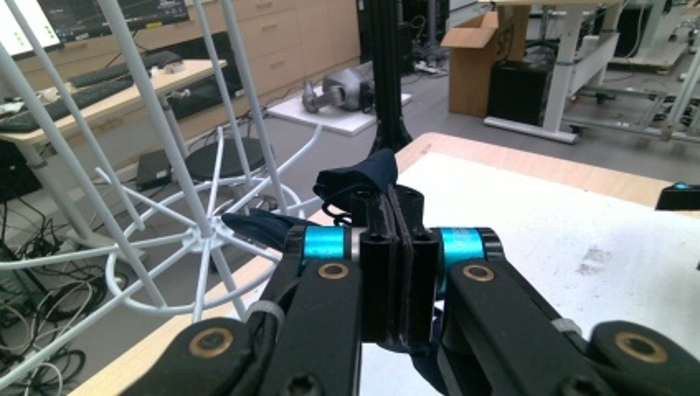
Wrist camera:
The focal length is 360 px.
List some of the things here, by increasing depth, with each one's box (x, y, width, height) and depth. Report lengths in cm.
wooden desk: [73, 134, 596, 262], 52.8 cm
black keyboard: [0, 79, 134, 53], 104.3 cm
wooden desk: [0, 59, 213, 189], 110.3 cm
black keyboard: [68, 51, 114, 38], 153.5 cm
cardboard box: [441, 5, 89, 112], 196.7 cm
black computer tower: [0, 142, 41, 61], 199.3 cm
black computer tower: [487, 61, 66, 64], 201.9 cm
wooden drawer cabinet: [239, 10, 61, 49], 267.7 cm
black computer tower: [593, 5, 61, 53], 270.1 cm
wooden drawer cabinet: [249, 46, 56, 48], 287.0 cm
black computer tower: [358, 0, 56, 74], 317.0 cm

